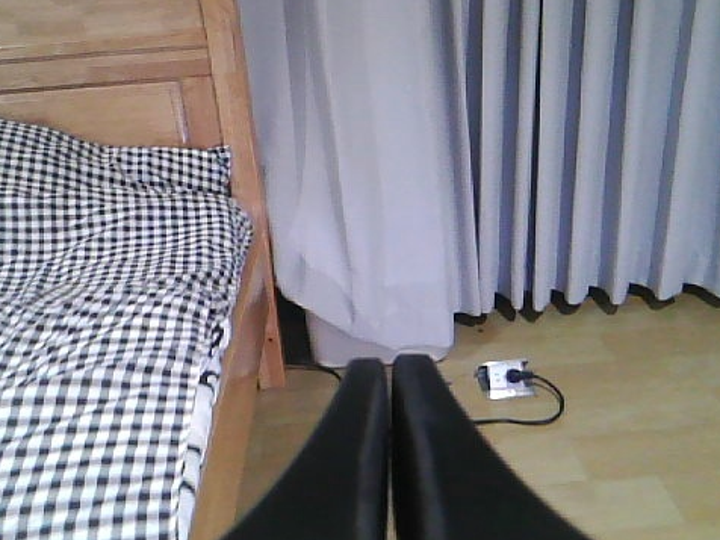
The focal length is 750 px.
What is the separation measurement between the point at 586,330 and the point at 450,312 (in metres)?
0.380

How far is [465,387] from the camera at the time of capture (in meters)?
1.698

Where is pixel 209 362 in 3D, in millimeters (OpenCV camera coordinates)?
(-185, 113, 945)

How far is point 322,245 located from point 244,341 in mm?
451

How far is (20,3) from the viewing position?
1365 millimetres

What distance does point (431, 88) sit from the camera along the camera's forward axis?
156.4cm

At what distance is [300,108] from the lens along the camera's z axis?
1.581m

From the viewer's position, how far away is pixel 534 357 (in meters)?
1.783

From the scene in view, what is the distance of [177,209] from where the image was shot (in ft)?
4.340

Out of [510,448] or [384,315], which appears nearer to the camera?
[510,448]

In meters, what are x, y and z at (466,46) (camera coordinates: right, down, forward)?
(0.238, -0.498, 1.640)

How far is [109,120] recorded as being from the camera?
1.463m

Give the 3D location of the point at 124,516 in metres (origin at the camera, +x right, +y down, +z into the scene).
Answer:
(-0.207, 0.217, 0.694)

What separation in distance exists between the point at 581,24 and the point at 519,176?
1.201 feet

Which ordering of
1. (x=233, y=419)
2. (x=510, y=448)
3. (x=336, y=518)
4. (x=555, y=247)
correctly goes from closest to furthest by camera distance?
(x=336, y=518), (x=233, y=419), (x=510, y=448), (x=555, y=247)

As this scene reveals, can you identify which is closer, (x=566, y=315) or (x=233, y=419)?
(x=233, y=419)

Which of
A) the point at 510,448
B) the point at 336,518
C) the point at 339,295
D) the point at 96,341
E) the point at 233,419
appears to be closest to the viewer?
the point at 336,518

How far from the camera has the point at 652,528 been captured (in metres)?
1.309

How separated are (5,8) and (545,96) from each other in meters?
1.103

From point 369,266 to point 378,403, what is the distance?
1.547m

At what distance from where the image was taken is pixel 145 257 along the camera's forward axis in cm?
119.2

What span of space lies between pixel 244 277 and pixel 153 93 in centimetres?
42.1
